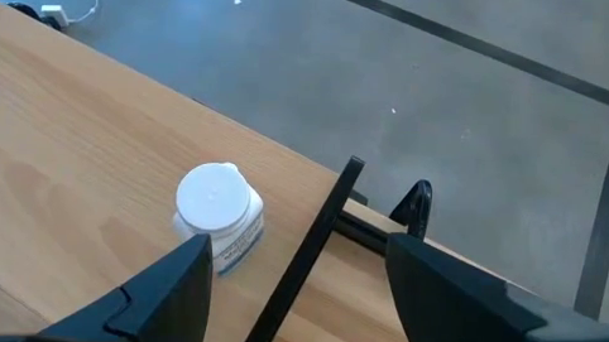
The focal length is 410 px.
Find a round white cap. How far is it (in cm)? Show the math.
Pixel: (212, 198)
Edges: (181, 214), (245, 178)
Size in the image = sqrt((245 - 181)**2 + (214 - 178)**2) = 73 px
True size ~ 3.9 cm
Distance from the camera = focal length * true size / size in the image = 410 * 3.9 / 73 = 21.9 cm
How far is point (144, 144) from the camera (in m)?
0.326
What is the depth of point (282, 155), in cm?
32.3
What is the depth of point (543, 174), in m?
1.455
